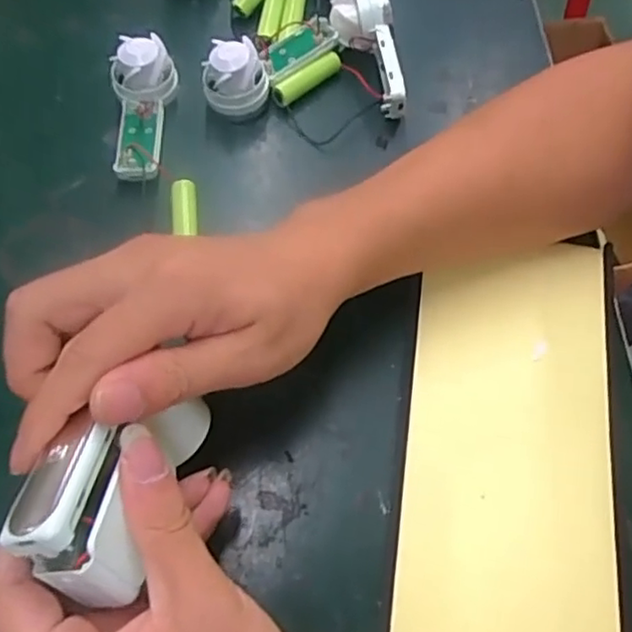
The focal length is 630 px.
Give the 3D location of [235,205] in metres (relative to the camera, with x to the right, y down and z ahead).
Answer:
(-0.049, -0.067, 0.383)

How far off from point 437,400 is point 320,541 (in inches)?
3.67

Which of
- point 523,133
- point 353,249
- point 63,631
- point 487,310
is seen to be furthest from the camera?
point 487,310

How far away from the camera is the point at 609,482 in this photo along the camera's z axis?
30.9 centimetres

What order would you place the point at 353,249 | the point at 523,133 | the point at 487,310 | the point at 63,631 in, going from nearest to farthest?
the point at 63,631
the point at 353,249
the point at 523,133
the point at 487,310

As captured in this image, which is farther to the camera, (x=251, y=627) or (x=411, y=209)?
(x=411, y=209)

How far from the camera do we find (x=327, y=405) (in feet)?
1.06

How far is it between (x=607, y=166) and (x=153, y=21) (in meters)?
0.31

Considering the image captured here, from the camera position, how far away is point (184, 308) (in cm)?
23.5

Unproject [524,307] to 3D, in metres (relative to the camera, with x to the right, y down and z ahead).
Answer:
(0.115, -0.005, 0.350)

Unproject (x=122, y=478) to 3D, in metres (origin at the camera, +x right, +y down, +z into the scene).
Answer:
(-0.067, 0.056, 0.220)

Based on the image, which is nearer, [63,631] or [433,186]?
[63,631]

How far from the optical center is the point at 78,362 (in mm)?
221

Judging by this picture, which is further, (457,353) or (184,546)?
(457,353)

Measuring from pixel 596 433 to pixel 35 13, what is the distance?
1.485 feet

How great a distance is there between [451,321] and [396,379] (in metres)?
0.05

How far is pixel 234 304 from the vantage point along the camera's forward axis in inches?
9.45

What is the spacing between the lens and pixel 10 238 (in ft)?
1.19

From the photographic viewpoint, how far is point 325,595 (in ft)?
0.94

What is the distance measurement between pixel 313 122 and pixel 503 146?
0.14 m

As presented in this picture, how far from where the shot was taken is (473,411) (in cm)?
32.9

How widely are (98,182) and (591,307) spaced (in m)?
0.29

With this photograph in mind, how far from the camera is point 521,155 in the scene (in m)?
0.31
